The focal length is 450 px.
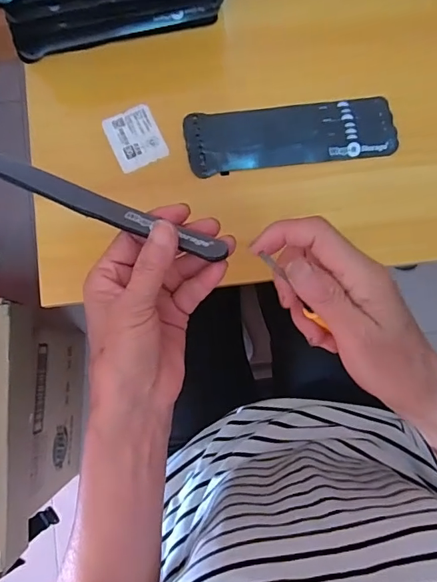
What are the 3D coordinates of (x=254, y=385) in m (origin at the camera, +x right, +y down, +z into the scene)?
(0.045, 0.121, 0.576)

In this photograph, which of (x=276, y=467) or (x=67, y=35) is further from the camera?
(x=67, y=35)

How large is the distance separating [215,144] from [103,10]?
0.16 meters

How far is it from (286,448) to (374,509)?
0.444 ft

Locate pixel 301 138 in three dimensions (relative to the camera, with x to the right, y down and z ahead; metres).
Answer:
(0.082, -0.150, 0.444)

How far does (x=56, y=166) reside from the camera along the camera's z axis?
0.50 m

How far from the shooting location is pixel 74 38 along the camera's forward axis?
44.6 cm

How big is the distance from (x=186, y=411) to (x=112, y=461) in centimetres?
27.1

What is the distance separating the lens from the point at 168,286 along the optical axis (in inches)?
11.58

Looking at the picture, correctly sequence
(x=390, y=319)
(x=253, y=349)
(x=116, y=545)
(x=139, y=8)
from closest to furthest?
(x=390, y=319) < (x=116, y=545) < (x=139, y=8) < (x=253, y=349)

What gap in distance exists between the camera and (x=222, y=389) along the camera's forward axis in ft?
1.79

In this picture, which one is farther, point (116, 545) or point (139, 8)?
point (139, 8)

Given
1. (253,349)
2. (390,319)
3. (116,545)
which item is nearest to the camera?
(390,319)

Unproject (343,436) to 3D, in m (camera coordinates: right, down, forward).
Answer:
(0.117, 0.136, 0.422)

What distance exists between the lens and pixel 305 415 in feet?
1.46

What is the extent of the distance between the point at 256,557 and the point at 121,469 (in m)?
0.09

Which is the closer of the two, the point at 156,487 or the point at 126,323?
the point at 126,323

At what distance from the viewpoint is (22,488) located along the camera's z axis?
56.3 centimetres

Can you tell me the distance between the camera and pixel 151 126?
44.5cm

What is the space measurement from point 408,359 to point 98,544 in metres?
0.21

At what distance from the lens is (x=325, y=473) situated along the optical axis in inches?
13.23

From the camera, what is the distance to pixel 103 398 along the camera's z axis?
252 mm

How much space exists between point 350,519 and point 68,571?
0.18m
